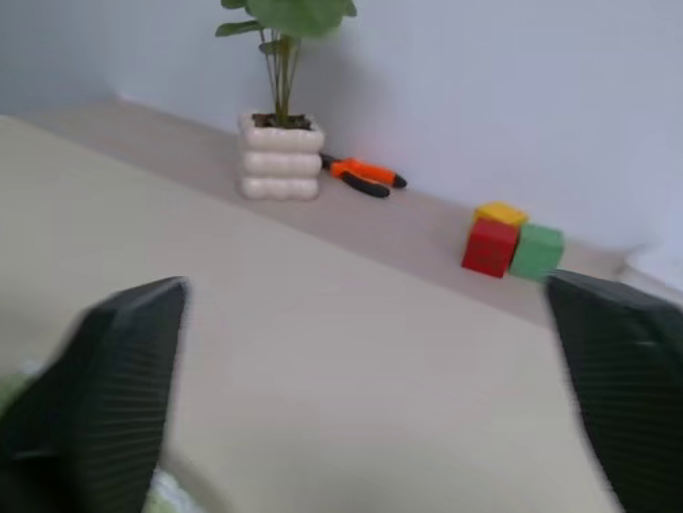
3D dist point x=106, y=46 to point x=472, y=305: 27 in
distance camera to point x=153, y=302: 3 in
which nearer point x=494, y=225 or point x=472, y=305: Point x=472, y=305
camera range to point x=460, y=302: 17 in
